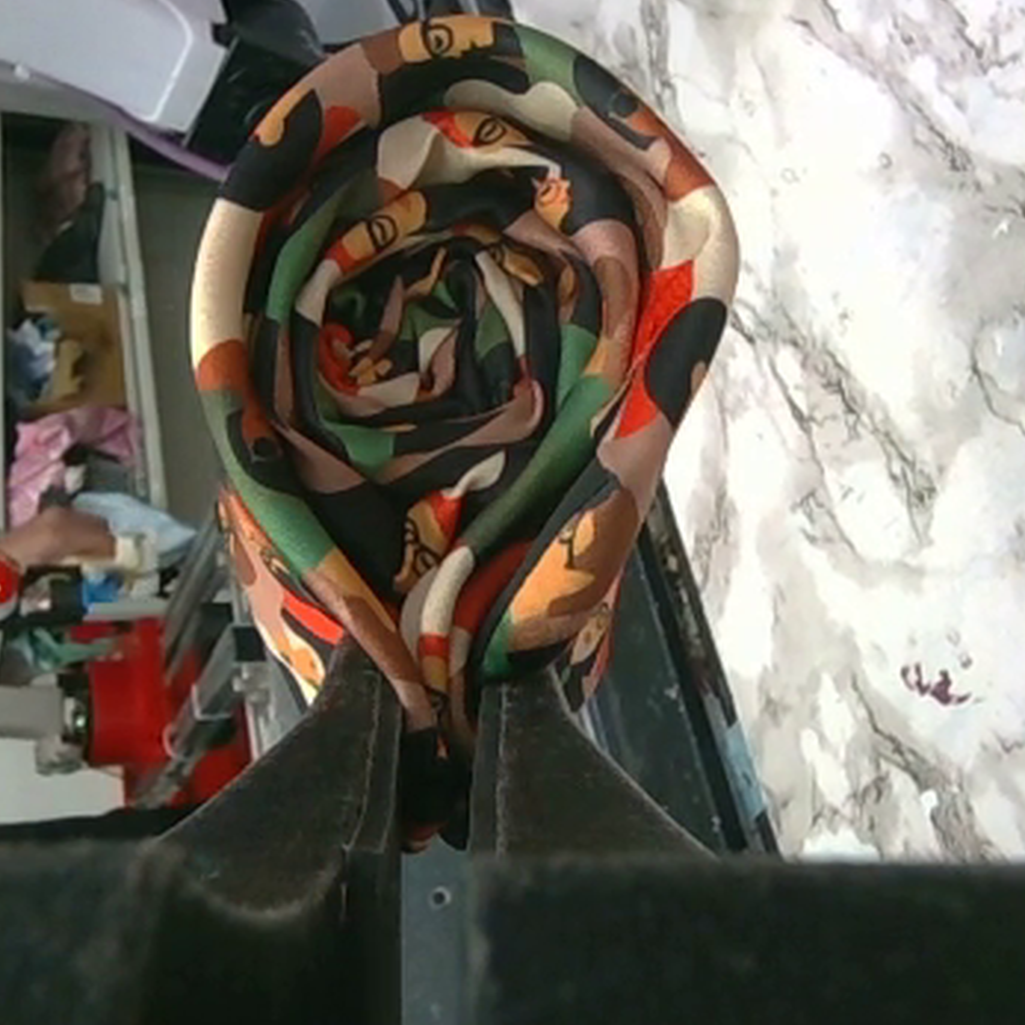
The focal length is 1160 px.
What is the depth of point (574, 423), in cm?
12.1
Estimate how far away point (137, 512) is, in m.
2.175
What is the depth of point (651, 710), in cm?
46.8
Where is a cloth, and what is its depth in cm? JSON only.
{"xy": [465, 276], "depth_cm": 14.1}
